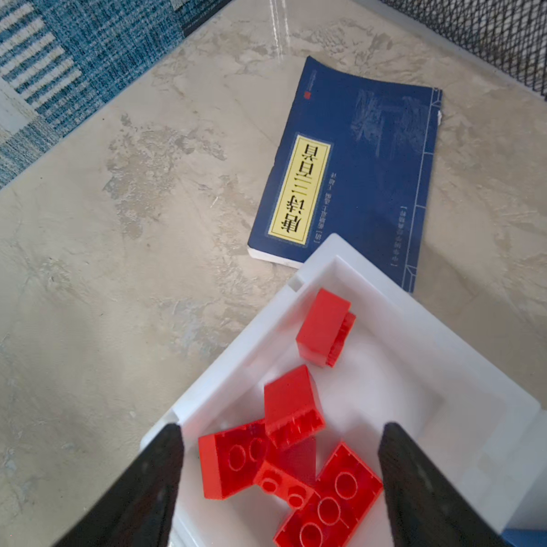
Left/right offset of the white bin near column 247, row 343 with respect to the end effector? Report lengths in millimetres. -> Just about 17 millimetres to the left.
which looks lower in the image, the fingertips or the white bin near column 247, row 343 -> The fingertips are lower in the image.
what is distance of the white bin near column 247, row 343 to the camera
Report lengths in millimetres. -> It's roughly 163 millimetres from the lens.
